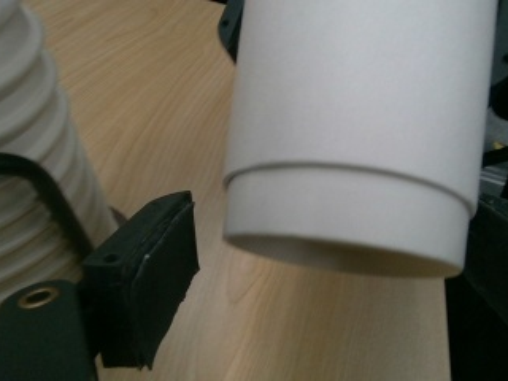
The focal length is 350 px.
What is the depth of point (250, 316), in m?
0.198
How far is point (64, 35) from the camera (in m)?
0.360
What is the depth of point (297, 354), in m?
0.188
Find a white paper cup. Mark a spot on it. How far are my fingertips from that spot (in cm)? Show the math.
Where the fingertips would meet: at (320, 213), depth ≈ 11.4 cm
White paper cup: at (359, 107), depth ≈ 7.5 cm
Ahead = object depth − fingertip depth = 7.5 − 11.4 = -3.9 cm
Right of the fingertips ≈ 0.5 cm
Down from the fingertips ≈ -2.6 cm
Straight-line distance = √(ahead² + right² + down²) = √((-3.9)² + 0.5² + (-2.6)²) = 4.7 cm
